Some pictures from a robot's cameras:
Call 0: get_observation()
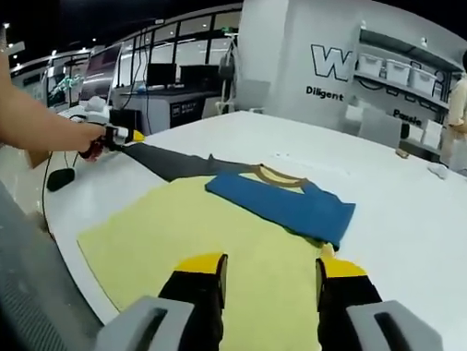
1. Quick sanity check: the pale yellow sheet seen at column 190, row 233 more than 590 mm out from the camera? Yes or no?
no
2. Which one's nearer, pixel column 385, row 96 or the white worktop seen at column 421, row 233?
The white worktop seen at column 421, row 233, by the look of it.
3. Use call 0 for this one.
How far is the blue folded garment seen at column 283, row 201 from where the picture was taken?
I'd say 369 mm.
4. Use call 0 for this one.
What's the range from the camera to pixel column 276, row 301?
Close to 191 mm.
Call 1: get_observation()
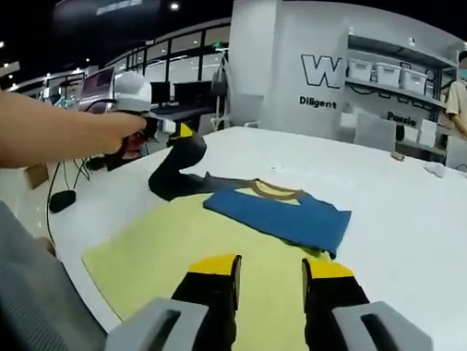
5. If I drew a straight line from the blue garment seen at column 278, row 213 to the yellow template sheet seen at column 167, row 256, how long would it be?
Around 223 mm.
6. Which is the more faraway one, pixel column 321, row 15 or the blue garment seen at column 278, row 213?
Pixel column 321, row 15 is the more distant one.
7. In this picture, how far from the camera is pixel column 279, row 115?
Close to 2681 mm.
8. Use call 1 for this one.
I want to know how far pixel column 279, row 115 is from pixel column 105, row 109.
Around 2478 mm, point to point.
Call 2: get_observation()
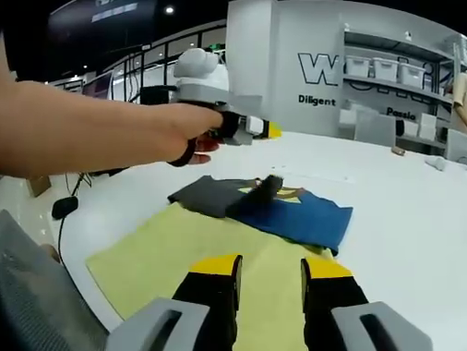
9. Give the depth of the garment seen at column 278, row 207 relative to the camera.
Looks like 393 mm.
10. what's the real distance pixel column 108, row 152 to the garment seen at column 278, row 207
It's about 329 mm.
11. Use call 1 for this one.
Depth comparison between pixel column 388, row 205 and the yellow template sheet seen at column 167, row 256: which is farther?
Pixel column 388, row 205.
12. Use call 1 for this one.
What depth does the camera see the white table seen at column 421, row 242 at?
Roughly 235 mm from the viewpoint.
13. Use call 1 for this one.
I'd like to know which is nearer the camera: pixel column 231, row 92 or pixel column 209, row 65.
Pixel column 231, row 92 is in front.
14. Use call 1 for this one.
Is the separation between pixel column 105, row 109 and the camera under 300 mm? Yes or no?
no
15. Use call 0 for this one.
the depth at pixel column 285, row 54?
It's 2255 mm away.
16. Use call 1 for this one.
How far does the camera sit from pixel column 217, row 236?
It's 324 mm away.
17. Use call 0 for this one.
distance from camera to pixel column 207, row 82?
Estimated at 2638 mm.
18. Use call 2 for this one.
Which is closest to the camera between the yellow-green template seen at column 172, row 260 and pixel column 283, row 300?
It's pixel column 283, row 300.
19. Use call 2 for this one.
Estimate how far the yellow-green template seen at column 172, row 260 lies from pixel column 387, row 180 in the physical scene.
Approximately 616 mm.
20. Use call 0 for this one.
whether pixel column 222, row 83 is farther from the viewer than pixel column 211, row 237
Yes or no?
yes
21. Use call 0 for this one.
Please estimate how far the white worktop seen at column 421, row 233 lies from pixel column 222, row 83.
Estimated: 2798 mm.
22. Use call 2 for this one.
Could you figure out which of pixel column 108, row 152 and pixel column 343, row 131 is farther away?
Pixel column 343, row 131, by depth.
